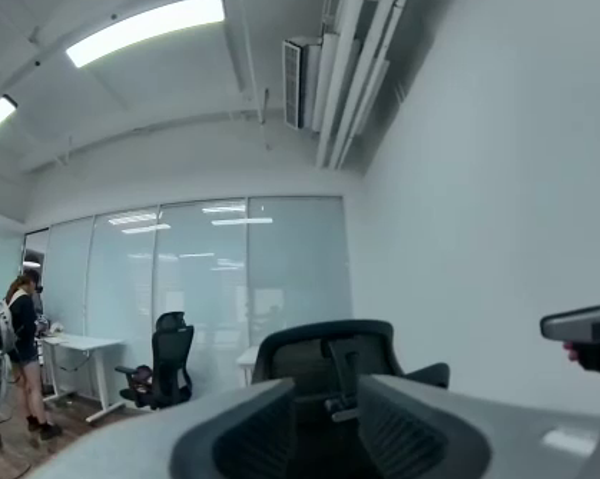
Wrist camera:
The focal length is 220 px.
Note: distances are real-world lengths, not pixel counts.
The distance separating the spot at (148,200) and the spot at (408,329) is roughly three hundred two centimetres.
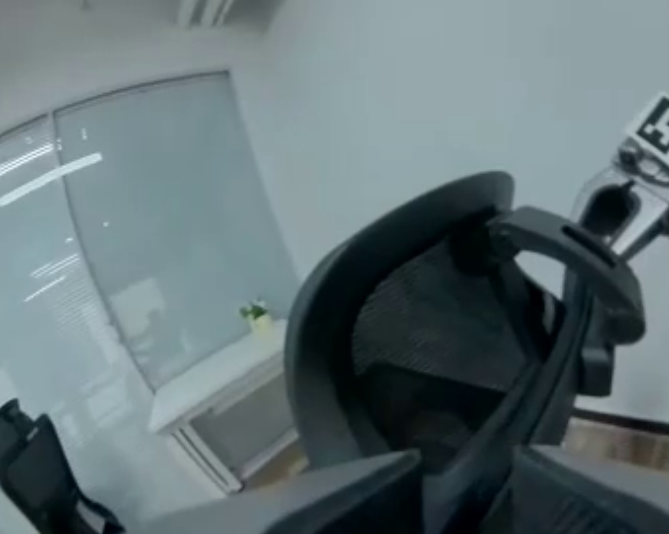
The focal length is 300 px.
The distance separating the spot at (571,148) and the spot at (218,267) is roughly one hundred seventy-eight centimetres.
